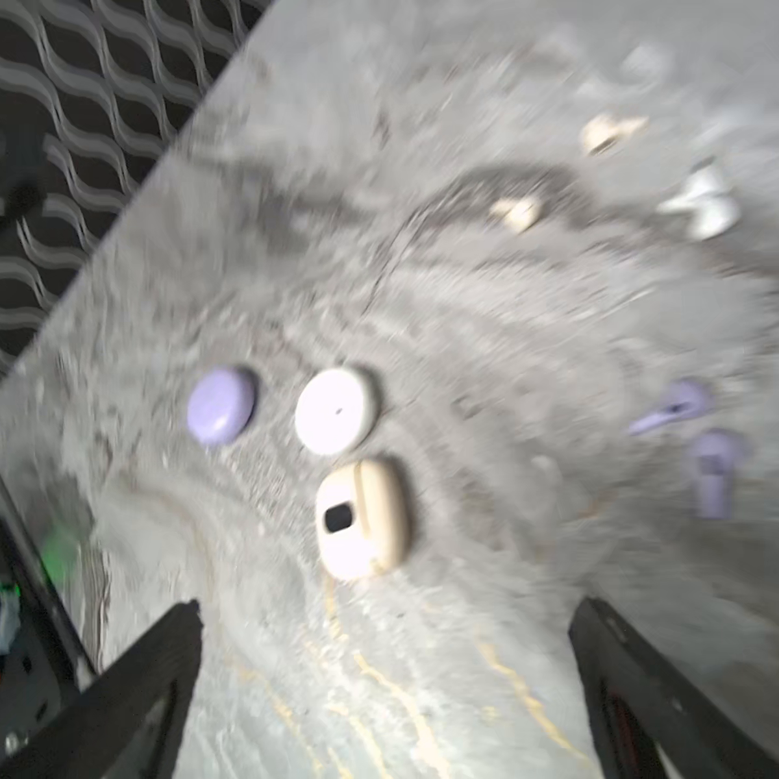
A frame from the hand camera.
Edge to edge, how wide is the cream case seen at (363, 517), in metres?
0.046 m
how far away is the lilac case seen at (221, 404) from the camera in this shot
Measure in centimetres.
Somewhere near 28.6 cm.
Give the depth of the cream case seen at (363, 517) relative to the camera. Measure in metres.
0.215 m, roughly.
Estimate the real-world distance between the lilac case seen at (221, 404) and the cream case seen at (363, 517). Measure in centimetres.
Approximately 13.0 cm.
